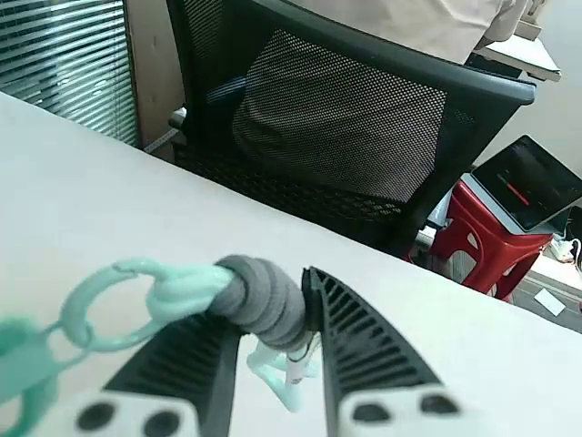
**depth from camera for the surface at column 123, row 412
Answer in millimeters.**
76mm

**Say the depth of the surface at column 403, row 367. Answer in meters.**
0.091m

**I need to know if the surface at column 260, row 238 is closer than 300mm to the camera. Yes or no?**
no

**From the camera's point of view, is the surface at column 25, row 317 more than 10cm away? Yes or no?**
yes

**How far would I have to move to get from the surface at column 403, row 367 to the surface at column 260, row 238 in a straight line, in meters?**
0.319m

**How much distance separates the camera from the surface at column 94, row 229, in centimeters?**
35.3cm

